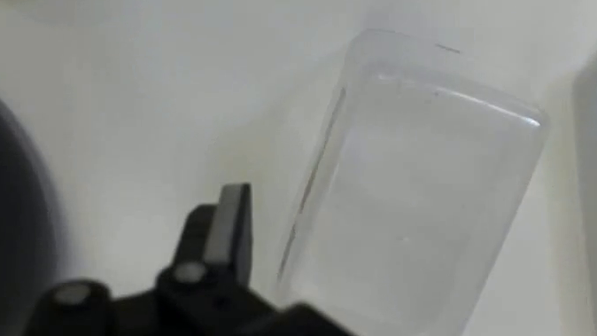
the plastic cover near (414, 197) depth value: 33.5 centimeters.
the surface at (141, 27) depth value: 32.4 centimeters.
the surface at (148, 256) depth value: 36.2 centimeters.
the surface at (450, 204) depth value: 33.4 centimeters.
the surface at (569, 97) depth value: 31.1 centimeters.
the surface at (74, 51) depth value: 33.1 centimeters.
